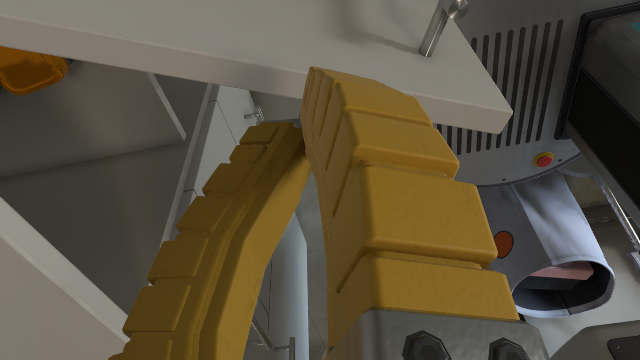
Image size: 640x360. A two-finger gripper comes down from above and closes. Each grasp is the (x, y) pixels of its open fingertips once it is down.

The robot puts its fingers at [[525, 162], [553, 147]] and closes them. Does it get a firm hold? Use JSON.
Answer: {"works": false, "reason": "slips"}

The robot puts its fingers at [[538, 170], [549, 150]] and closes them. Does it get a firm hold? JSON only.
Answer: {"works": true}

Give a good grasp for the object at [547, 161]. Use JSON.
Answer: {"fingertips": [[532, 166], [556, 154]]}

